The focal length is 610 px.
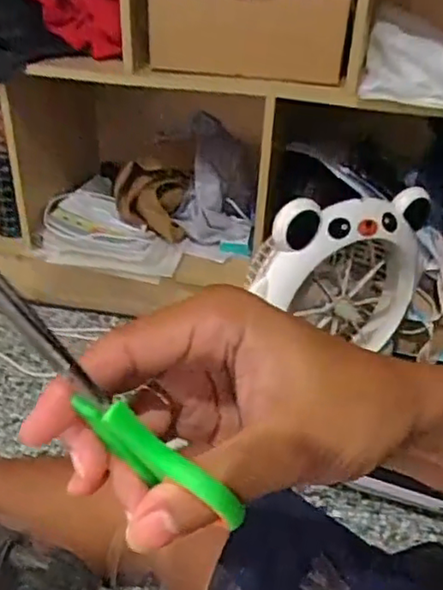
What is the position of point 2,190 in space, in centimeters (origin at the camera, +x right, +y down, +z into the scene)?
(-36.5, -17.3, 101.2)

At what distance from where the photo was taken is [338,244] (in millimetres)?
681

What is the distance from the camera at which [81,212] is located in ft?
3.495

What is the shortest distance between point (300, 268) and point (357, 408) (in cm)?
45.9

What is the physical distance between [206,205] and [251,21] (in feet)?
0.978

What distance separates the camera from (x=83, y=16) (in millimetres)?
894

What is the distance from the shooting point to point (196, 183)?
100.9 cm

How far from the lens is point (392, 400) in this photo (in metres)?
0.230

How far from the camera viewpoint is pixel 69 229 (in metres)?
1.031

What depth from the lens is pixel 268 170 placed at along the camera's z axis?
0.898 meters

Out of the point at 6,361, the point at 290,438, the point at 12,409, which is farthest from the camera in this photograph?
the point at 6,361

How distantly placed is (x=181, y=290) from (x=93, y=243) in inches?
6.70

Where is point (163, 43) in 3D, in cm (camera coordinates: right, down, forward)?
(-8.5, -36.1, 90.6)

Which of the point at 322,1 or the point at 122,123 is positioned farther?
the point at 122,123

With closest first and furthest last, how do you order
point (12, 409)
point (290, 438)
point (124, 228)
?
point (290, 438), point (12, 409), point (124, 228)

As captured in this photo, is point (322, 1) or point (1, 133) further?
point (1, 133)

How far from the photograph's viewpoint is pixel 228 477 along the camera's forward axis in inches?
7.89

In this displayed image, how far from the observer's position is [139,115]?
1.093 metres

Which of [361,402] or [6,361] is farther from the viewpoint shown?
[6,361]

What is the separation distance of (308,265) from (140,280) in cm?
36.8

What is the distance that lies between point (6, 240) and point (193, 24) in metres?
0.461

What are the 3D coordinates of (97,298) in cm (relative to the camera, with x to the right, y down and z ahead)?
(-21.1, 0.7, 102.5)

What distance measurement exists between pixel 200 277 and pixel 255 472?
77.2 cm
